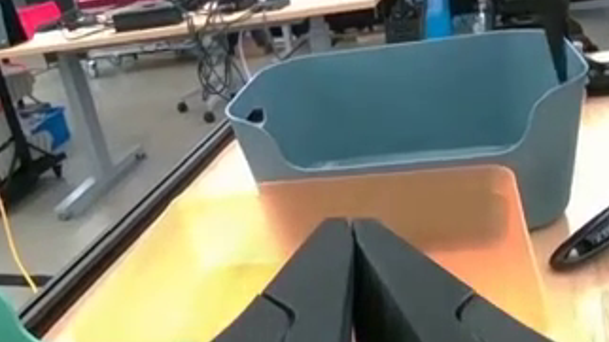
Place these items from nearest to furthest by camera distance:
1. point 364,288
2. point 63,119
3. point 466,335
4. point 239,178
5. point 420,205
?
point 466,335 < point 364,288 < point 420,205 < point 239,178 < point 63,119

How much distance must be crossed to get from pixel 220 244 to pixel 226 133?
1.007 ft

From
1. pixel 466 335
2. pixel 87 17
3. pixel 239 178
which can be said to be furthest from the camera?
pixel 87 17

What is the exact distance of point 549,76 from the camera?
0.555m

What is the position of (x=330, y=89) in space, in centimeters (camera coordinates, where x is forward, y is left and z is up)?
(63.0, -2.6, 8.4)

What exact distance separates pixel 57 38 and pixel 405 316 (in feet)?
9.588

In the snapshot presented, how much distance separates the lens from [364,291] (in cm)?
8.7

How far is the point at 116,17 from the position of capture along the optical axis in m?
2.672

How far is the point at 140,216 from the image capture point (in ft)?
1.975

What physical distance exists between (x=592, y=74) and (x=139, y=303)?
0.588m

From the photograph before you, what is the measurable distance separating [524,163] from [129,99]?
477.4 cm

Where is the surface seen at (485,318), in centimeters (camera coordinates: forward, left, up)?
(6.9, -2.0, -1.6)

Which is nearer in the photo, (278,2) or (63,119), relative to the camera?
(278,2)

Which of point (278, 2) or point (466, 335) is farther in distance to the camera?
point (278, 2)

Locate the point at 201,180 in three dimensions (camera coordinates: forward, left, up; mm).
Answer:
(702, 119, -10)

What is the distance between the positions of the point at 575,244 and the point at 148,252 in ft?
1.016

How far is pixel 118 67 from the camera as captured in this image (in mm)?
5899

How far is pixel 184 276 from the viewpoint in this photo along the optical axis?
1.595 feet

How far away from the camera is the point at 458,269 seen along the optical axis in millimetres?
457

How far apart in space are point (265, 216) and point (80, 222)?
2.701 m

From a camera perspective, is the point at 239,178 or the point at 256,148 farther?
the point at 239,178

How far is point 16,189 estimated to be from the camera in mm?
3400

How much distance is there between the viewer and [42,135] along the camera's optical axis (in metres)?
3.713
